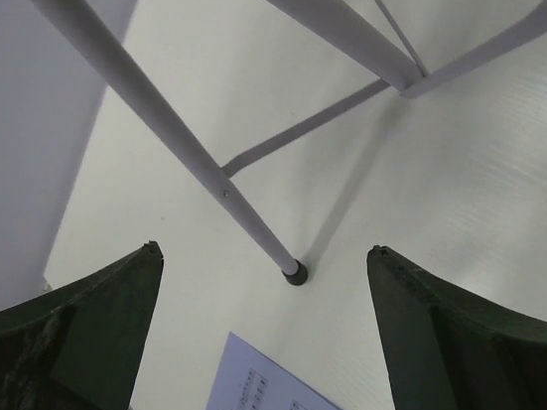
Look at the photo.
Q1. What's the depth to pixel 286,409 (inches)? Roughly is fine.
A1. Roughly 14 in from the viewpoint.

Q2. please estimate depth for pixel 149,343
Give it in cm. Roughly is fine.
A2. Roughly 46 cm.

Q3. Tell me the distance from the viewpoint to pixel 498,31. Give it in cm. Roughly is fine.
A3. The camera is 27 cm from pixel 498,31.

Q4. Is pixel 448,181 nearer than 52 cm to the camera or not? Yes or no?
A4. yes

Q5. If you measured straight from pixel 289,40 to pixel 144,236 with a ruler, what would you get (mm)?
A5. The distance is about 284 mm.

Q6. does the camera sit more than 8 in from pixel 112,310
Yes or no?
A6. no

